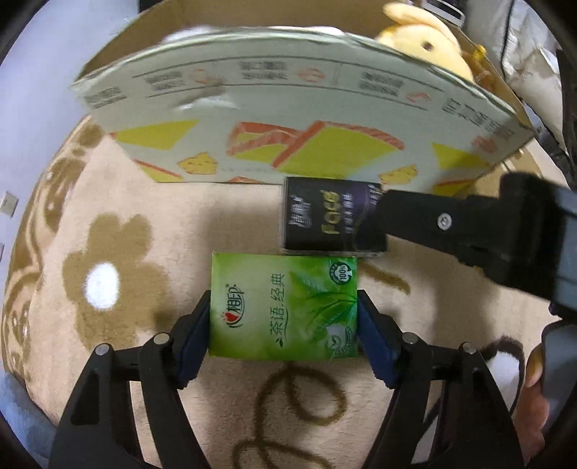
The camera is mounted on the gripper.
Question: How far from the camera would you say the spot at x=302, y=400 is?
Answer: Relative to the camera, the spot at x=302, y=400 sits at a depth of 4.4 in.

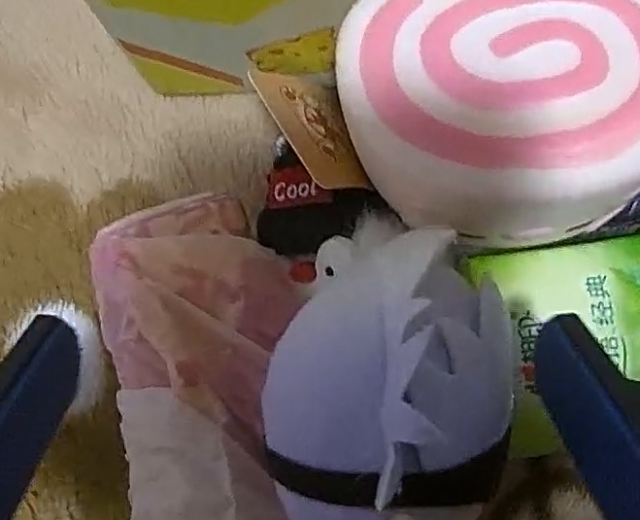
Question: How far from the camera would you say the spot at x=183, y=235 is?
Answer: Relative to the camera, the spot at x=183, y=235 sits at a depth of 5.9 in.

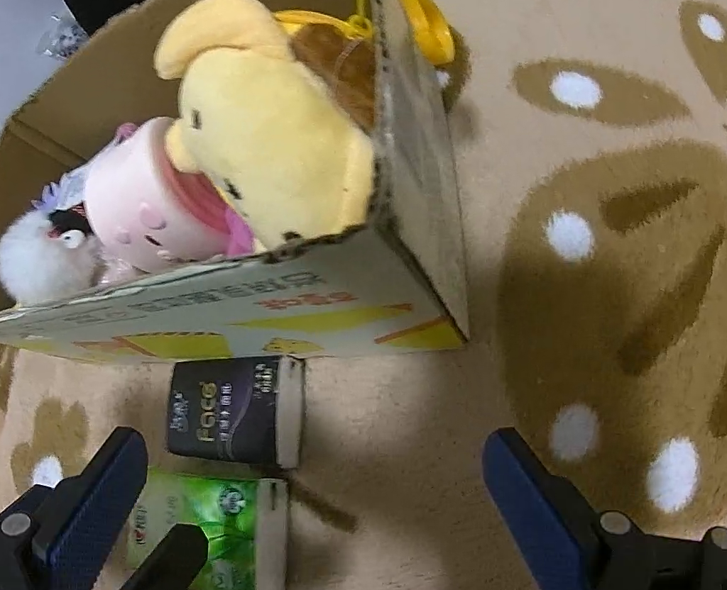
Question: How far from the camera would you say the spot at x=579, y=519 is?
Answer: Relative to the camera, the spot at x=579, y=519 sits at a depth of 2.8 in.

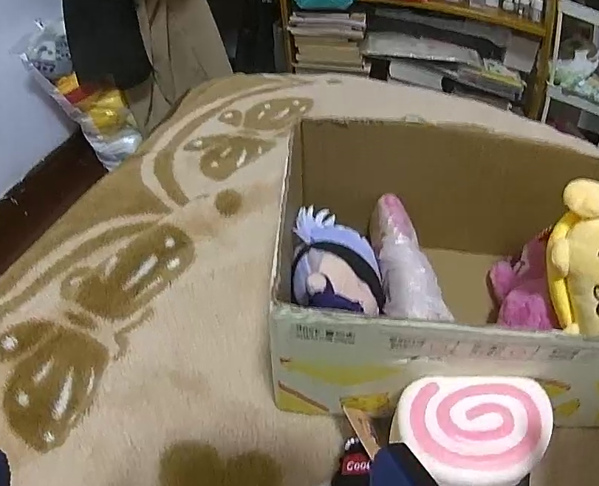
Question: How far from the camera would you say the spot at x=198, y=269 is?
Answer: Relative to the camera, the spot at x=198, y=269 sits at a depth of 13.3 in.

